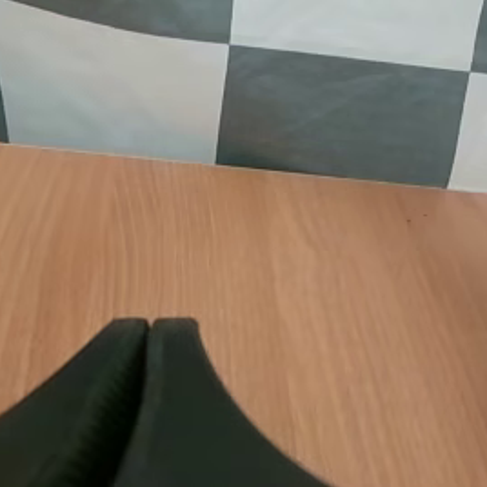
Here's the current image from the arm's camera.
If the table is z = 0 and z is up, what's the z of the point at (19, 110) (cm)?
1.6
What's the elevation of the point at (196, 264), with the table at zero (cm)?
0.0
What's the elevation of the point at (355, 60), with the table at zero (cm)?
7.4
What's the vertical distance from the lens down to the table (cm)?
22.3
